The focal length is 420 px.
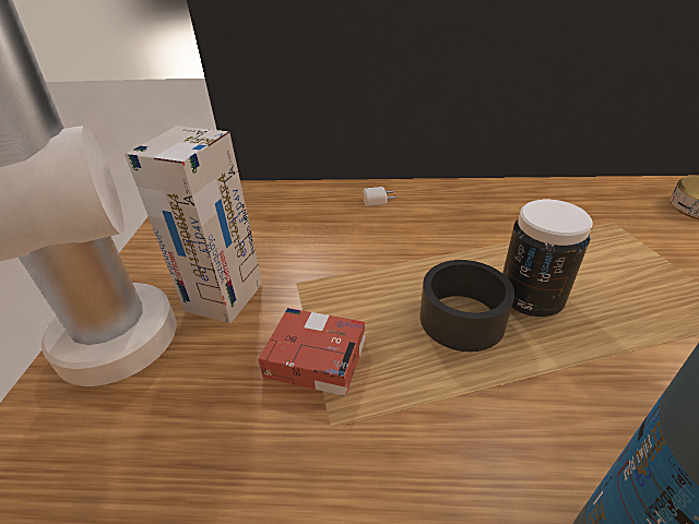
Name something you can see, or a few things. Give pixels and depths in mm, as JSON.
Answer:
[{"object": "jar", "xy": [546, 254], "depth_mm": 415}, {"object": "plug", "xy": [376, 197], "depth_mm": 659}, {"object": "box", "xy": [314, 350], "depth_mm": 407}]

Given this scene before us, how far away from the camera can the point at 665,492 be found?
0.196 metres

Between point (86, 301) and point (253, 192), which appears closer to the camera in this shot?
point (86, 301)

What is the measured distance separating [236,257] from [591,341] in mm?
387

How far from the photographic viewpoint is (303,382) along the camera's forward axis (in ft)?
1.326

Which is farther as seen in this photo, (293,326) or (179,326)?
(179,326)

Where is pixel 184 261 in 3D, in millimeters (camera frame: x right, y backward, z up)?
(-172, -440, 1)

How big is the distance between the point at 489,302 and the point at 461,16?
0.642 metres

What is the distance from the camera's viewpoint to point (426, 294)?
43.6 cm

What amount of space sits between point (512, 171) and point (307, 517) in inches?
36.59

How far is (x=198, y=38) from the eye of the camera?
0.882m

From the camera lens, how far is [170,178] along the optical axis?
14.77 inches

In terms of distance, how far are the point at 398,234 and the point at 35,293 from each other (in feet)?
6.504

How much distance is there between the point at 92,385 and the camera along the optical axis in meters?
0.414

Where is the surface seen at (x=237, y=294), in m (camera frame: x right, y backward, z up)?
(-0.127, -0.481, -0.037)

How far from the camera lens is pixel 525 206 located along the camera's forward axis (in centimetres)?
44.0

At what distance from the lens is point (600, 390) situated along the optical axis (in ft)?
1.295

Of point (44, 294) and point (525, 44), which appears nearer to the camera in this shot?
point (44, 294)
